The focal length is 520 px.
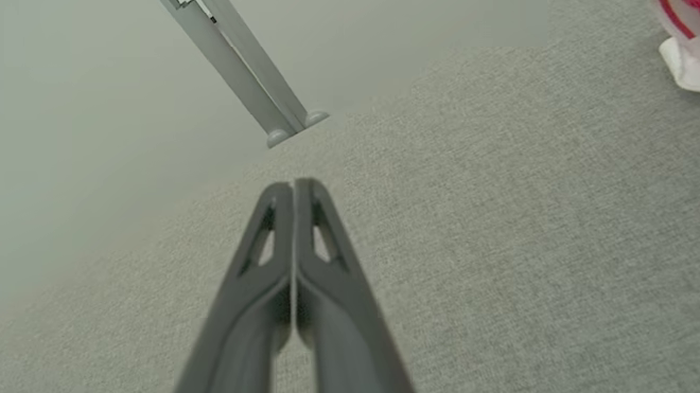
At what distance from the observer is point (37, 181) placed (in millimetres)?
811

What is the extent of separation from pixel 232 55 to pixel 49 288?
39.1 cm

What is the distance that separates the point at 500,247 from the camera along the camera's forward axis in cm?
24.6

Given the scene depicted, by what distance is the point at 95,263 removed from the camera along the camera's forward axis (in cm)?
47.3

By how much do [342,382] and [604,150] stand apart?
22.7 cm

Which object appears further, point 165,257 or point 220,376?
point 165,257

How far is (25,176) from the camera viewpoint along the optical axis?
804 millimetres

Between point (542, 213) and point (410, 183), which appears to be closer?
point (542, 213)

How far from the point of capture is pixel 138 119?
0.763 meters

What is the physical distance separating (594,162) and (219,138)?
63.0cm

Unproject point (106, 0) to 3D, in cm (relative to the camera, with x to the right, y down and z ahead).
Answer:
(-32.8, -26.6, 65.3)

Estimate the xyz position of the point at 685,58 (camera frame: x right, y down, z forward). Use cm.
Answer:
(15.5, -6.4, 25.8)

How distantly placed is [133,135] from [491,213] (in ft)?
2.174

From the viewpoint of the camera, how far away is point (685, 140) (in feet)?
0.786

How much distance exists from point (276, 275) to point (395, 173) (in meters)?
0.247

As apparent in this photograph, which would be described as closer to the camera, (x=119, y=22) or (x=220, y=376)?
(x=220, y=376)

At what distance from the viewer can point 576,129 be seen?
0.274m

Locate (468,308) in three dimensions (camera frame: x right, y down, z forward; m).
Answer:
(0.049, 0.047, 0.234)

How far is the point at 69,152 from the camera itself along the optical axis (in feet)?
2.576

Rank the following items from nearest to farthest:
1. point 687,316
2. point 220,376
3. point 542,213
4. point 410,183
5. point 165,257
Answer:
point 220,376 < point 687,316 < point 542,213 < point 410,183 < point 165,257

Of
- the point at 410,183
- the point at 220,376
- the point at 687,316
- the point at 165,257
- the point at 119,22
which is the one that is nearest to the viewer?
the point at 220,376

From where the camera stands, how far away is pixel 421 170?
0.312m

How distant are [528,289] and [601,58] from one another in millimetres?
155
